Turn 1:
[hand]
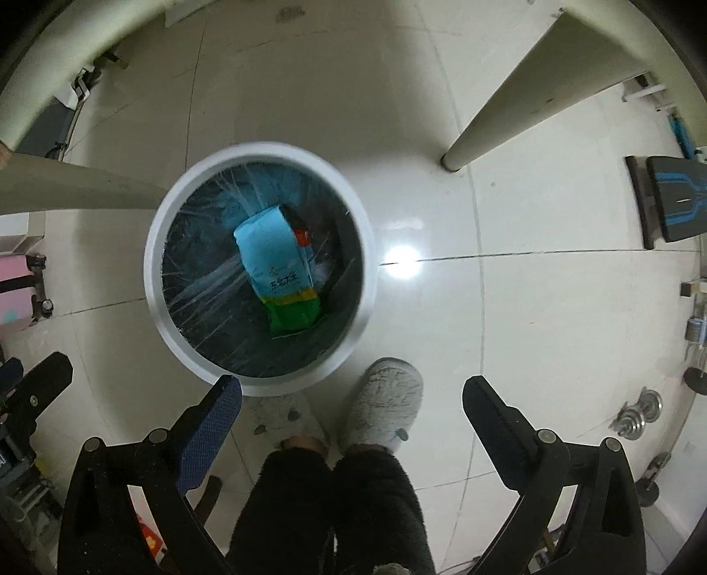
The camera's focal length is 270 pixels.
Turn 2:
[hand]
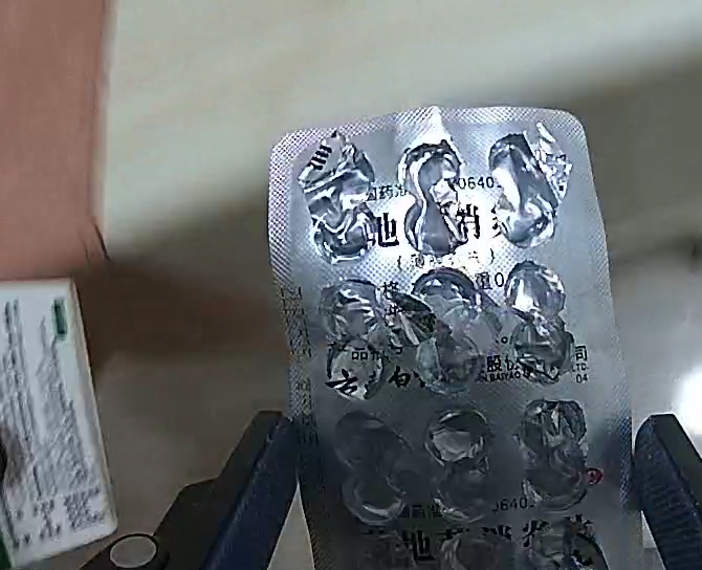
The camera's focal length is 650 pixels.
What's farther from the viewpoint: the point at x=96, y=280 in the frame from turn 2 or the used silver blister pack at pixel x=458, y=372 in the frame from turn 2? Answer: the point at x=96, y=280 in the frame from turn 2
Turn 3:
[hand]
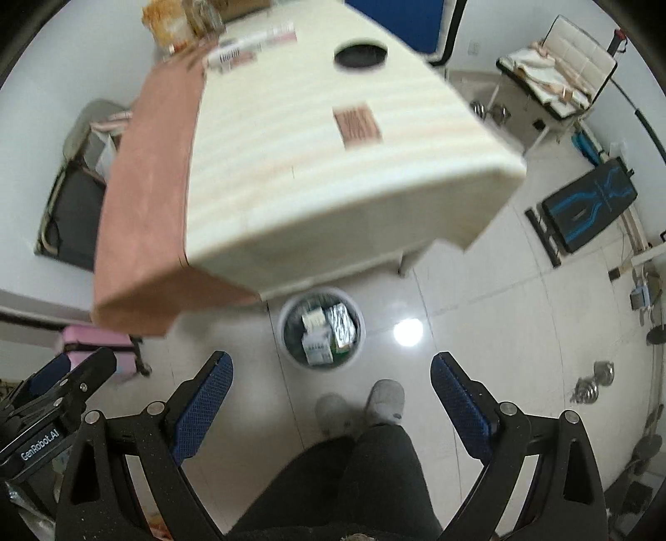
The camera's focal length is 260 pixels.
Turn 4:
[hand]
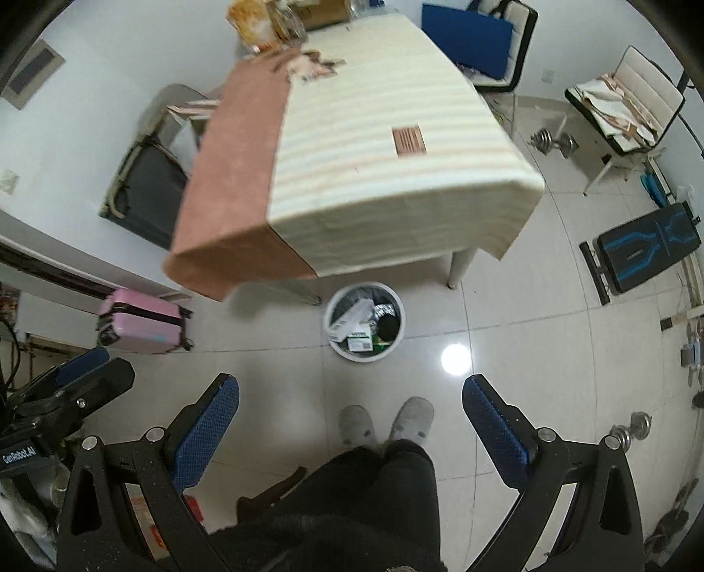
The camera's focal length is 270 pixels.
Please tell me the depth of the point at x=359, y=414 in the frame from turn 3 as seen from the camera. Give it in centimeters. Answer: 87.6 centimetres
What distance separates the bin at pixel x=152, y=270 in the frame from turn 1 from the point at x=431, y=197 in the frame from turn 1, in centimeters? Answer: 44.9 centimetres
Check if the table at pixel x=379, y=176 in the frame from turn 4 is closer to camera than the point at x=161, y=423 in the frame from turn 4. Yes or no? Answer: yes
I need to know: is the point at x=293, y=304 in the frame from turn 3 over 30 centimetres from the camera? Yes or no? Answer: yes
